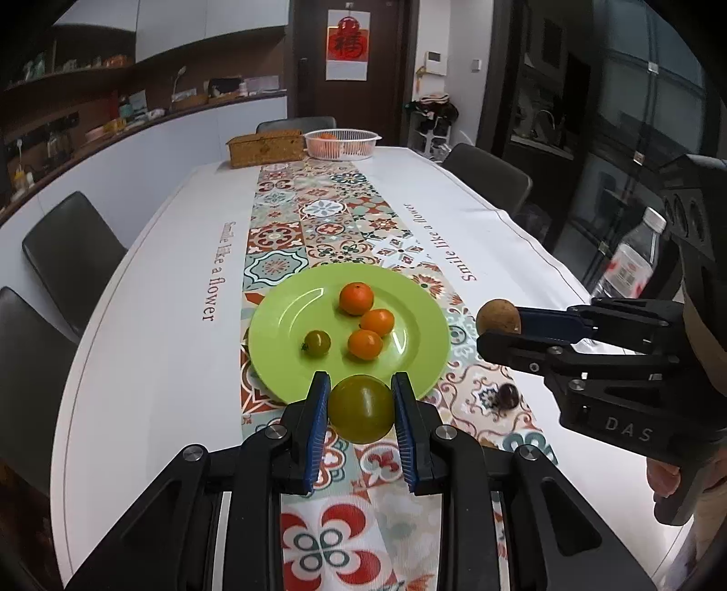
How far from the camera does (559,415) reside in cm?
24.3

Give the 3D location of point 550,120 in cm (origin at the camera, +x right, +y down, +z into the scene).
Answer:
(195.7, -194.0, 188.1)

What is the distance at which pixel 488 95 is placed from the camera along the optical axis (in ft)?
4.223

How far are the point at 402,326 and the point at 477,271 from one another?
0.190 m

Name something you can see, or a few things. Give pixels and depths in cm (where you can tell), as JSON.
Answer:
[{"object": "green tomato", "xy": [361, 408], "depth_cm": 10.2}, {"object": "water bottle", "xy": [629, 264]}, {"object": "table", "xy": [150, 355], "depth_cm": 27.6}, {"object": "patterned runner", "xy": [318, 214], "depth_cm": 53.2}]

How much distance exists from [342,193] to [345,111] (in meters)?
1.847

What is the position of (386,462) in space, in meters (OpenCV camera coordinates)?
(0.023, 0.134, 0.218)

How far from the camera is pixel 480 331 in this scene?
0.490ft

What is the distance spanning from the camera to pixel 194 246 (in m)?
0.445

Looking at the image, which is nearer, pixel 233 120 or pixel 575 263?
pixel 575 263

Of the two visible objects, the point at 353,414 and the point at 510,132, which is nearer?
the point at 353,414

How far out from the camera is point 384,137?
2107 mm

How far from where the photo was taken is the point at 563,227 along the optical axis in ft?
3.883

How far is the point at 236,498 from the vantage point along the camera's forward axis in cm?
5.2

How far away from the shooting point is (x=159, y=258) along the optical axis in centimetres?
42.0

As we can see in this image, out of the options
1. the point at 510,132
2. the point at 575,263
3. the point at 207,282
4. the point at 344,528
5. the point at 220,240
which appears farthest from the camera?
the point at 510,132

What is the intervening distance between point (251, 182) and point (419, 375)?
0.692m

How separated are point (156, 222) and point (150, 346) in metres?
0.427
